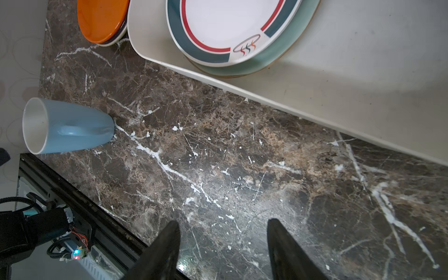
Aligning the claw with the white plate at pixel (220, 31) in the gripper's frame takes 0.3 cm to the left and 11.2 cm up.
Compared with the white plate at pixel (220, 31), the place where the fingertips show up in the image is lower.
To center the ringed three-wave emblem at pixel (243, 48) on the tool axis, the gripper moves 2.6 cm to the right and 9.3 cm up.
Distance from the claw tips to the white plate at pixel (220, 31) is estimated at 21.3 cm.
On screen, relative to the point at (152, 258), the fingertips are higher.
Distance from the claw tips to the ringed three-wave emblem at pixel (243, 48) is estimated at 18.1 cm.
